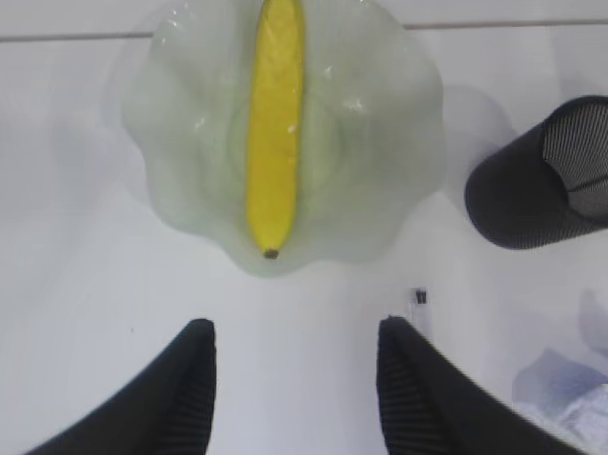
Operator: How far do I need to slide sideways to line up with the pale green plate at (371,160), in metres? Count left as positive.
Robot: -0.059
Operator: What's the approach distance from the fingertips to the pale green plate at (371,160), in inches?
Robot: 10.4
